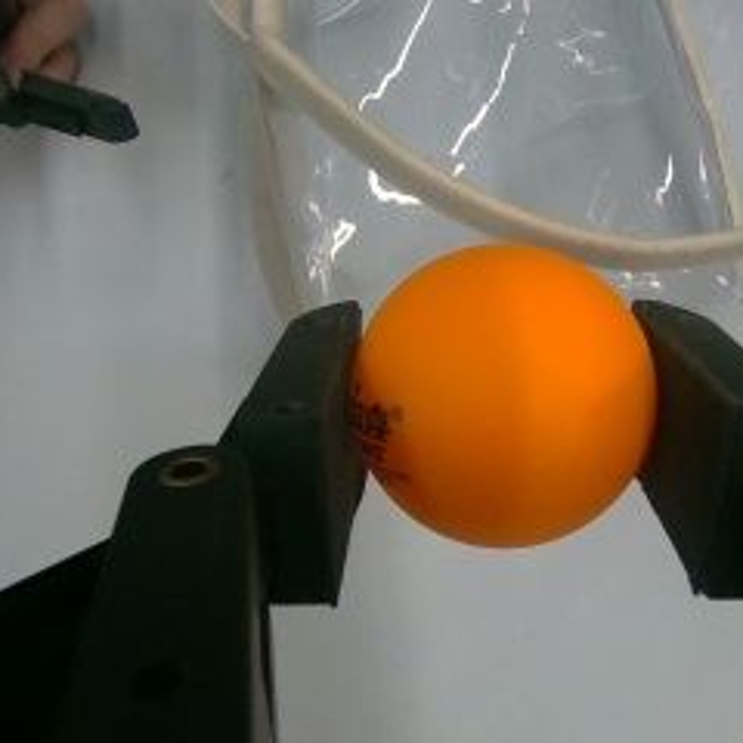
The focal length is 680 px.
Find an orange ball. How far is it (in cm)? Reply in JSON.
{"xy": [503, 391], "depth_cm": 8.5}
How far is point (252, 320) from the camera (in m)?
0.338
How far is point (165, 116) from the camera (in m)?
0.367
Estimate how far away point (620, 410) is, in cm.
8.9
